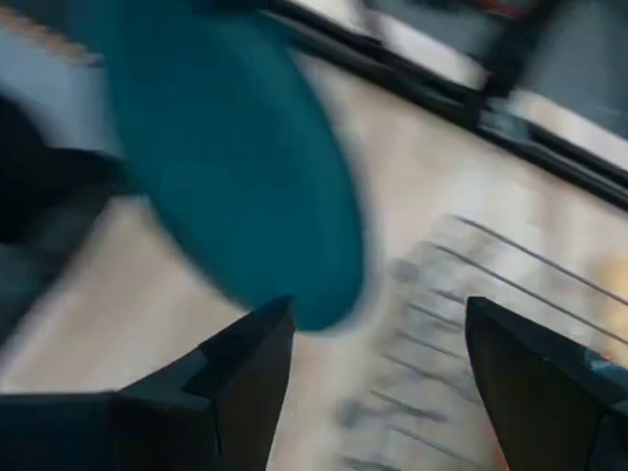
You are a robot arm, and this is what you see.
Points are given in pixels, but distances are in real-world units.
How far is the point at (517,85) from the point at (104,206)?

560 millimeters

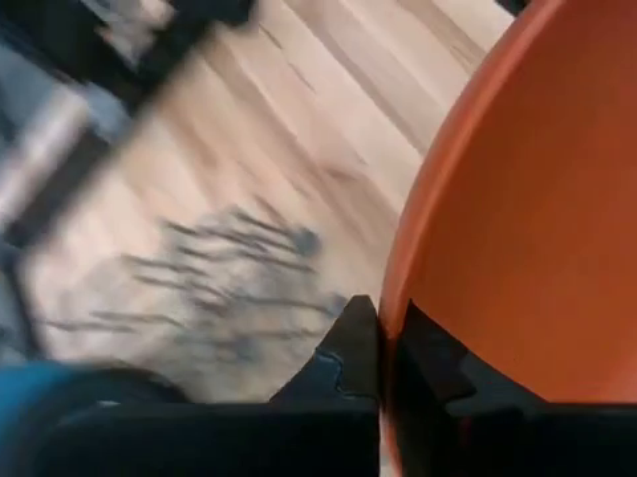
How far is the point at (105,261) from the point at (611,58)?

607 millimeters

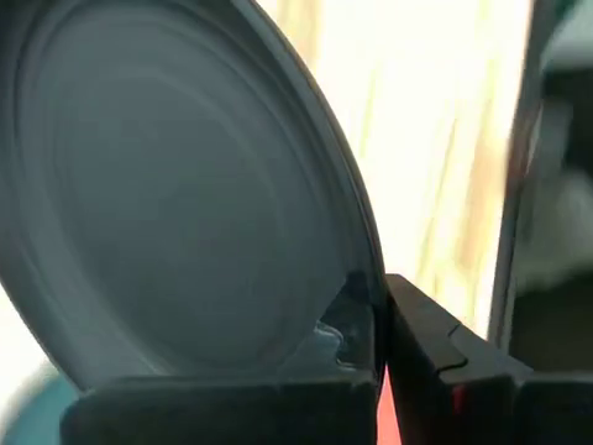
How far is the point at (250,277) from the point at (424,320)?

79 millimeters

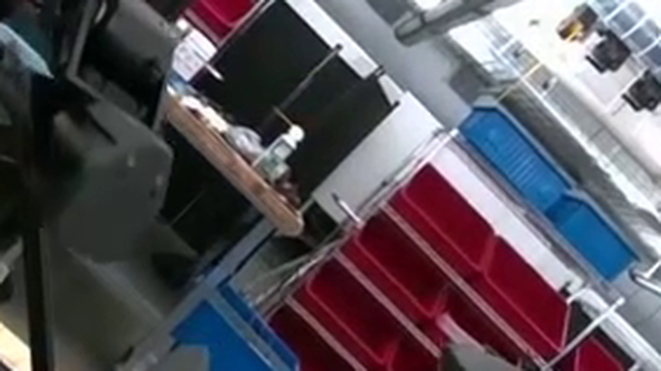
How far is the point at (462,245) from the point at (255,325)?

1287 millimeters

